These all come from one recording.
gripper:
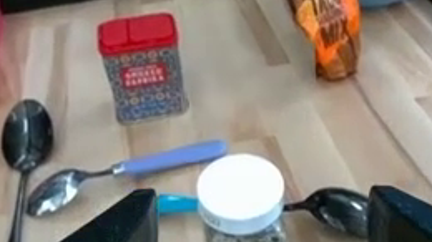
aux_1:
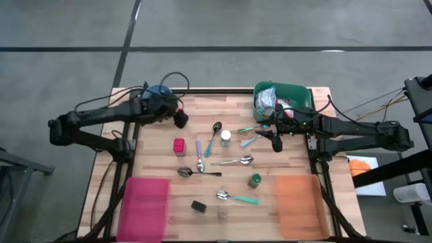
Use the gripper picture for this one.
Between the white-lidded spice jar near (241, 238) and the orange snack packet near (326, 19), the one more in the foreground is the white-lidded spice jar.
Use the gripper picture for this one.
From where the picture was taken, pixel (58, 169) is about 45.1 centimeters away.
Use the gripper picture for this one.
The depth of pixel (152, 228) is 9.5 centimeters.
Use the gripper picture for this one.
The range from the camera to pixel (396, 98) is 48.4 centimeters.
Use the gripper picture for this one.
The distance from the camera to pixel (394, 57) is 53.2 centimeters.
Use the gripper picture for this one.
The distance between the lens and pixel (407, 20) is 58.0 centimeters.
